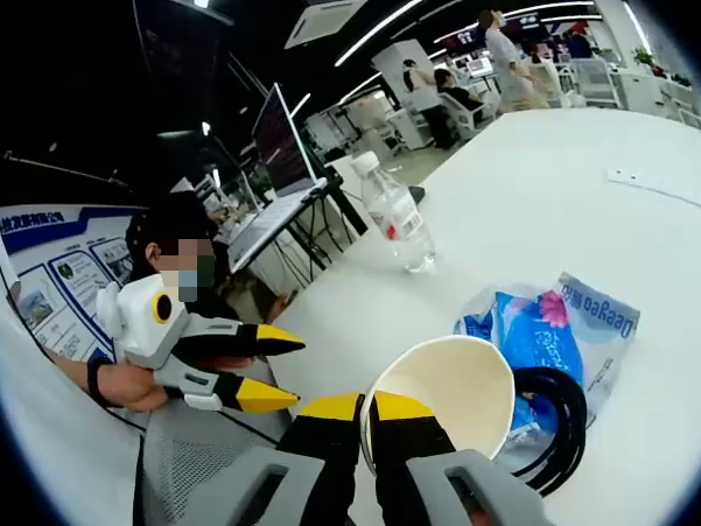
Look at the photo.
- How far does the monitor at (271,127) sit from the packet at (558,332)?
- 644 millimeters
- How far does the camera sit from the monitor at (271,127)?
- 509 millimeters
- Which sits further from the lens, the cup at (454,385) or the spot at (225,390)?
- The spot at (225,390)
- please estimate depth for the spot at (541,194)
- 304 millimeters
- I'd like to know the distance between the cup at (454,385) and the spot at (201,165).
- 1687 millimeters
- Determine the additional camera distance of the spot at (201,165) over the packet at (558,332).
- 1123 millimeters
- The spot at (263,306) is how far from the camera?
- 2380 millimeters
